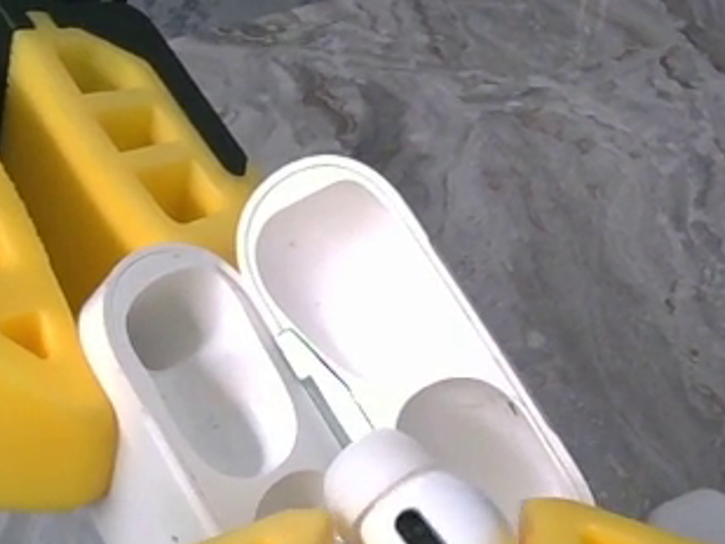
Q1. Say the depth of the case at [191, 364]. Use centimetres.
A1. 11

Q2. For my depth test, please say which of pixel [608, 413] and pixel [554, 132] is the farther object.
A2. pixel [554, 132]

Q3. how far away is pixel [618, 256] from the camera in this shot
Use centimetres.
A3. 53

Q4. Please compute the straight-line distance between the case at [191, 364] and pixel [385, 238]. Use centimetres.
A4. 3

Q5. How far into the scene is pixel [385, 238], counting from the camera? Use centimetres.
A5. 11

